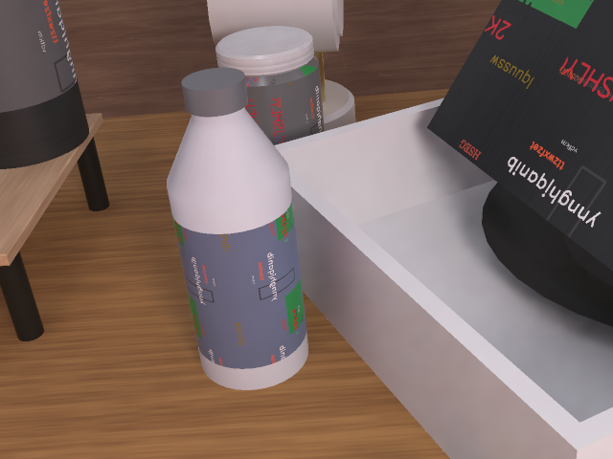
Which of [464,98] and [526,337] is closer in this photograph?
[526,337]

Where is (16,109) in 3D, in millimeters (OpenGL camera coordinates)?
(-187, 78, -533)

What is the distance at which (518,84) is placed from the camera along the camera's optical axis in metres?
0.49

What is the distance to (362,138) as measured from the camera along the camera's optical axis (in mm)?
550

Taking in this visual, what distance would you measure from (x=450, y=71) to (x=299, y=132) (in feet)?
1.66

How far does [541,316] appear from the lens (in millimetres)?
474

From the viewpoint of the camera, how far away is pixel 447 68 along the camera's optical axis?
3.392ft

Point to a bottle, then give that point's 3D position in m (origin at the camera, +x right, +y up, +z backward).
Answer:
[237,238], at (-0.033, -0.004, -0.397)

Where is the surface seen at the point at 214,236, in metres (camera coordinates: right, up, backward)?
(-0.044, -0.003, -0.397)

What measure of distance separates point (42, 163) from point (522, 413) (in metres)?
0.37

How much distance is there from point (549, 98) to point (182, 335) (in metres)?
0.25

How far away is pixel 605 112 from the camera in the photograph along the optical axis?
43.5cm

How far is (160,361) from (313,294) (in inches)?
3.94

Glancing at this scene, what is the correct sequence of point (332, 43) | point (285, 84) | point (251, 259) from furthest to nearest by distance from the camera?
point (332, 43)
point (285, 84)
point (251, 259)

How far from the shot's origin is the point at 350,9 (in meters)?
0.99

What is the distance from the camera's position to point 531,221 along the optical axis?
54.3cm

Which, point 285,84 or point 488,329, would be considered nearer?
point 488,329

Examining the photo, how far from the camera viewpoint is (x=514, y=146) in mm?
478
